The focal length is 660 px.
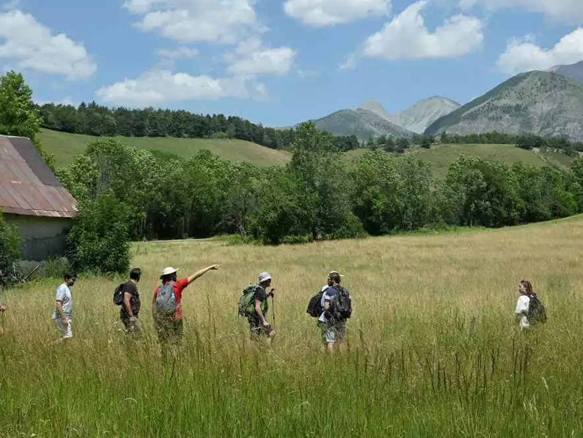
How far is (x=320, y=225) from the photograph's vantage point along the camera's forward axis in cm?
5740

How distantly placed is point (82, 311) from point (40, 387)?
7.39 metres

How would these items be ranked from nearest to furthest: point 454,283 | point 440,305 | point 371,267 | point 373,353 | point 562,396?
point 562,396, point 373,353, point 440,305, point 454,283, point 371,267

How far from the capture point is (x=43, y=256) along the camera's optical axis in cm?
2576

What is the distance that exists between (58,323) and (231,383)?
571 centimetres

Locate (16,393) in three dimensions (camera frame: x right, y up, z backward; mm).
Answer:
(-2241, -1423, -5313)

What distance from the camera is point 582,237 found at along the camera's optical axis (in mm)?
40283

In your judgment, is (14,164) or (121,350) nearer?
(121,350)

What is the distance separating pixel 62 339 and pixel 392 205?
70680 millimetres

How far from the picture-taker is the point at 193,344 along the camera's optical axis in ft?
20.8

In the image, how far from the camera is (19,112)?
42.2 meters

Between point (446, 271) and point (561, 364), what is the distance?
62.7 ft

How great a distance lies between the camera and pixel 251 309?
363 inches

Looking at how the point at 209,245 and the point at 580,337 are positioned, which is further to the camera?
the point at 209,245

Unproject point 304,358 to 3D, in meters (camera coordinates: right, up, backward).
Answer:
(0.12, -1.30, -6.23)

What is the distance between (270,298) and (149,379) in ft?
35.7

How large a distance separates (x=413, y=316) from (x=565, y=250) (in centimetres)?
2438

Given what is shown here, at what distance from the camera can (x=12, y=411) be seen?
4891 millimetres

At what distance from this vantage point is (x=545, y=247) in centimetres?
3562

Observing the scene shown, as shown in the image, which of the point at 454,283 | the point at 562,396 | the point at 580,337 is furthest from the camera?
the point at 454,283

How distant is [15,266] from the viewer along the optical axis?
2372 cm

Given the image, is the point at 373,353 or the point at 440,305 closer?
the point at 373,353

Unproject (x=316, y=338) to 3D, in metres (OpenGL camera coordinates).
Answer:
(0.32, -1.57, -8.81)
